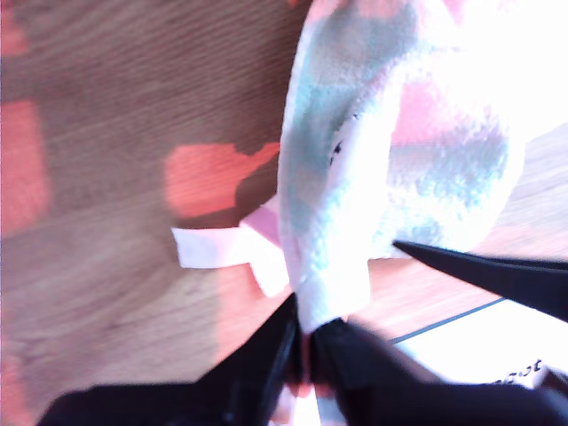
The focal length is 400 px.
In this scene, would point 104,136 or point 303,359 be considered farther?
point 104,136

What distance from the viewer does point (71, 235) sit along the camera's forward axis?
20.4cm

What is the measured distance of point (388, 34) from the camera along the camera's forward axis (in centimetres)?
18.5

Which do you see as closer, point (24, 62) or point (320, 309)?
point (320, 309)

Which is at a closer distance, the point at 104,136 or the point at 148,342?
the point at 104,136

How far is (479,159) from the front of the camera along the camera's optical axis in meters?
0.206

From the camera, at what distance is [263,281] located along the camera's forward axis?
25.3cm

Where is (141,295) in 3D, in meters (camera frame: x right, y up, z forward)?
(-0.085, -0.045, 0.232)

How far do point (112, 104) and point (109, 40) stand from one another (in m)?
0.027

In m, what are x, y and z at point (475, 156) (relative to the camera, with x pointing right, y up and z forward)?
(0.094, 0.031, 0.205)

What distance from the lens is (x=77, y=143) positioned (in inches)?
7.31

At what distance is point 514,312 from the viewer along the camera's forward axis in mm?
347

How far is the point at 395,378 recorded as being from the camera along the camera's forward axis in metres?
0.080

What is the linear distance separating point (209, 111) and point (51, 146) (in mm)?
73

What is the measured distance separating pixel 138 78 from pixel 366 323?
22.4cm

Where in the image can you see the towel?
(399, 151)

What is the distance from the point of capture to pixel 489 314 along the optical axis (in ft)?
1.111

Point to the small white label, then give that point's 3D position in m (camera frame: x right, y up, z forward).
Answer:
(204,246), at (-0.049, -0.016, 0.229)

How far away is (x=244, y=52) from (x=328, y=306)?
135mm
